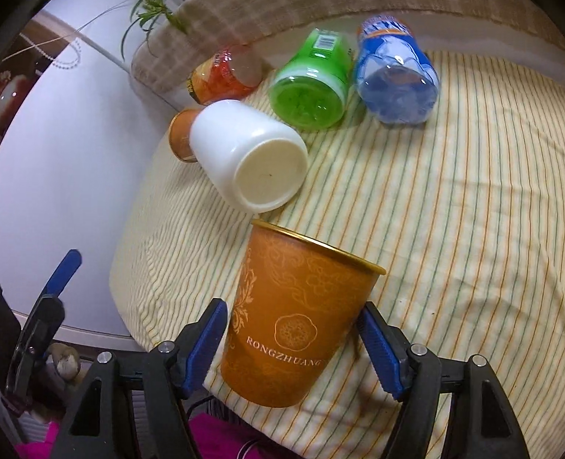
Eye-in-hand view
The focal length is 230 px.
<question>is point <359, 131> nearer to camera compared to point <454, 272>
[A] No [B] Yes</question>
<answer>[A]</answer>
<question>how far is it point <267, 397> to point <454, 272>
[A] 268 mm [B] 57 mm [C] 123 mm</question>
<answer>[C]</answer>
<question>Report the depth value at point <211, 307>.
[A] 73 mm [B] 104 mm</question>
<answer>[B]</answer>
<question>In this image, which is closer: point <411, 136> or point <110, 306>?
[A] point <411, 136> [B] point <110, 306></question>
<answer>[A]</answer>
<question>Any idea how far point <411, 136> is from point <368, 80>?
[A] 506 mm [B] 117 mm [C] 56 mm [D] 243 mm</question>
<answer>[C]</answer>
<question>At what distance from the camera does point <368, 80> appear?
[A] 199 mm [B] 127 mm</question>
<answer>[B]</answer>
